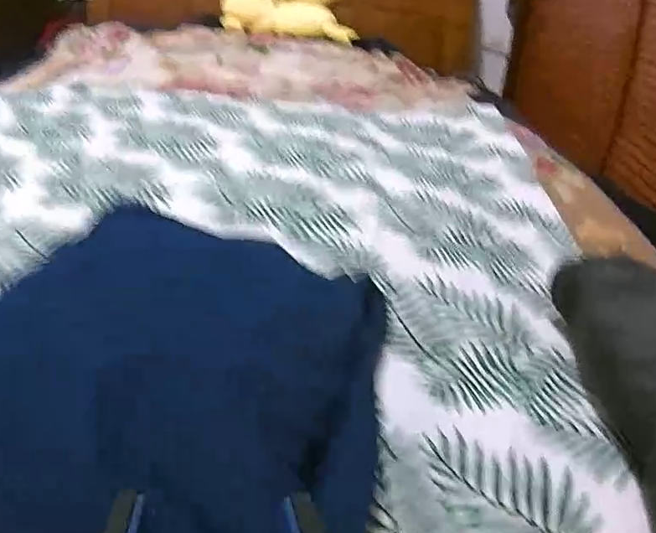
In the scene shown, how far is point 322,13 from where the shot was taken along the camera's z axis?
162.6 cm

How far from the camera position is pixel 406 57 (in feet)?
5.75

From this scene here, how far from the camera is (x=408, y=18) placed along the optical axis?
1.72m

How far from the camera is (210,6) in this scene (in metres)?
1.70

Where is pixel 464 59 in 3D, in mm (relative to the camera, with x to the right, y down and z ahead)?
(523, -771, 1771)

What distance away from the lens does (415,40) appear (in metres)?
1.75

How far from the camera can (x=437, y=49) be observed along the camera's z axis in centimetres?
175.6

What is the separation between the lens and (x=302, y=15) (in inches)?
63.91

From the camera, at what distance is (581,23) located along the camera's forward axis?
1.14 meters

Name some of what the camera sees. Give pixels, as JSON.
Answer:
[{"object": "folded navy garment", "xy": [134, 375]}]
